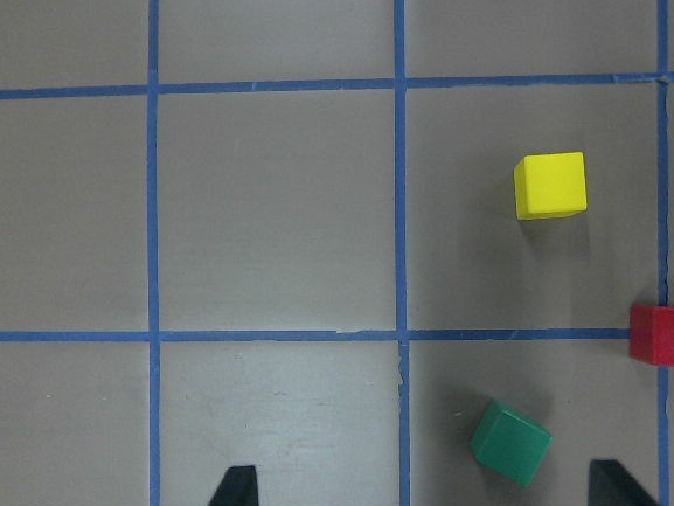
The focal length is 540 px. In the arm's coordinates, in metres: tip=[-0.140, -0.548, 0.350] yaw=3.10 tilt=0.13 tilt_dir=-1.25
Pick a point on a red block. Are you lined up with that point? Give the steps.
Red block: at (662, 331)
Going straight down, the gripper lands at: (407, 345)
Error right in the picture ≈ 0.214 m
Error up in the picture ≈ 0.016 m
Picture right, in the arm's axes = (cos(yaw), sin(yaw)) = (cos(3.10), sin(3.10)) = (-0.999, 0.042)
Picture up, in the arm's axes = (-sin(yaw), cos(yaw)) = (-0.042, -0.999)
Move = error right × picture right + error up × picture up = 0.214 × (-0.999, 0.042) + 0.016 × (-0.042, -0.999) = (-0.214, -0.007) m
Goal = tip + move = (-0.140, -0.548) + (-0.214, -0.007) = (-0.354, -0.555) m
Length of the move = √((-0.214)² + (-0.007)²) = 0.214 m
Lined up (within 0.02 m)? 0.214 ≥ 0.02, so no
